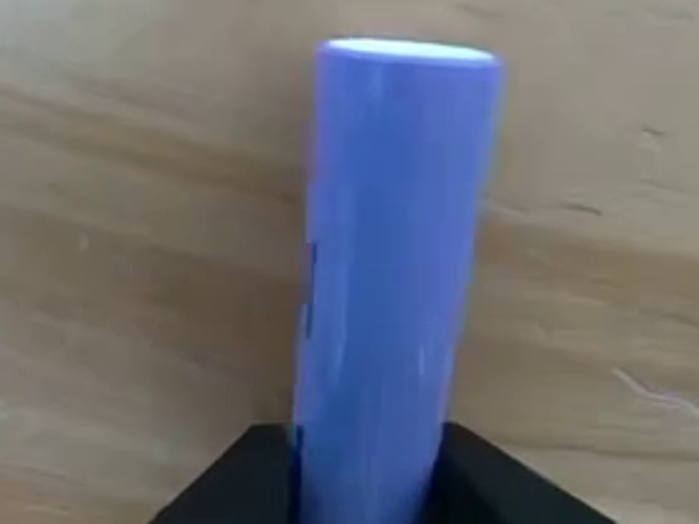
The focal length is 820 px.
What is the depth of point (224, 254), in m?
0.090
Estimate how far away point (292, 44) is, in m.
0.082
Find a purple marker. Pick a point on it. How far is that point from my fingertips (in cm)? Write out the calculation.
Where the fingertips would meet: pixel (367, 455), depth ≈ 10.9 cm
Purple marker: pixel (409, 94), depth ≈ 7.3 cm
Ahead = object depth − fingertip depth = 7.3 − 10.9 = -3.6 cm
Right of the fingertips ≈ 0.0 cm
Down from the fingertips ≈ -3.8 cm
Straight-line distance = √(ahead² + right² + down²) = √((-3.6)² + 0.0² + (-3.8)²) = 5.2 cm
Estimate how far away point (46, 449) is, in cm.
9.9
